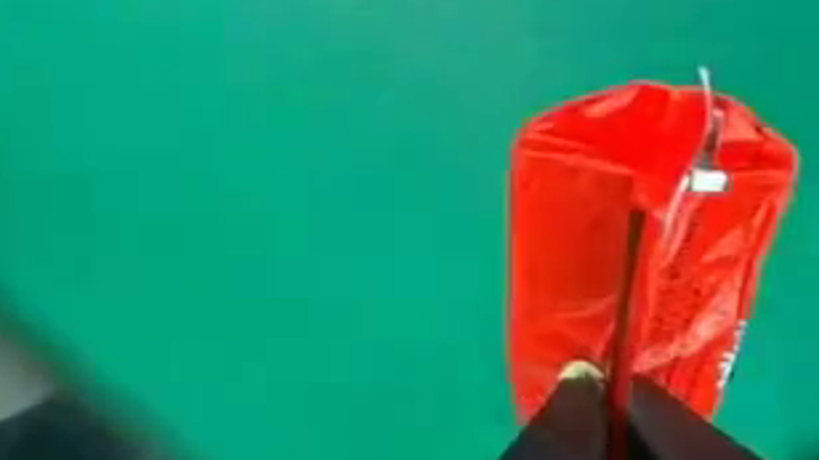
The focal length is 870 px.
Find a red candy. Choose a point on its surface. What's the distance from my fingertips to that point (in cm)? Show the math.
Where the fingertips would meet: pixel (619, 417), depth ≈ 10.9 cm
Red candy: pixel (647, 267), depth ≈ 10.5 cm
Forward = object depth − fingertip depth = 10.5 − 10.9 = -0.4 cm
Right of the fingertips ≈ 0.3 cm
Down from the fingertips ≈ -1.9 cm
Total distance = √(forward² + right² + down²) = √((-0.4)² + 0.3² + (-1.9)²) = 2.0 cm
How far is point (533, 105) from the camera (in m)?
0.186
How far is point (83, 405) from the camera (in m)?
0.260
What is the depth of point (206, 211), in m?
0.223
